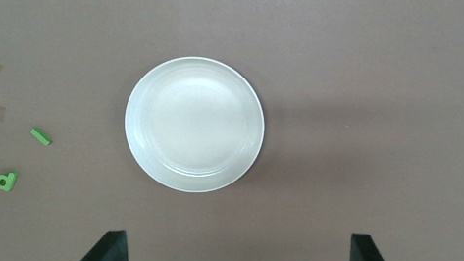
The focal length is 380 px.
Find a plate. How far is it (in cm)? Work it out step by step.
Location: (193, 112)
Edges: (125, 124), (264, 124)
Apparent span = 264 - 125 = 139 px
Real span ~ 19.9 cm
Distance from the camera = focal length * real span / apparent span = 380 * 19.9 / 139 = 54.4 cm
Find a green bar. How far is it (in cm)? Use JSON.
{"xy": [36, 131], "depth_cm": 56.6}
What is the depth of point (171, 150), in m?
0.566
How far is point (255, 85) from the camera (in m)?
0.557
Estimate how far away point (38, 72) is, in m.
0.556
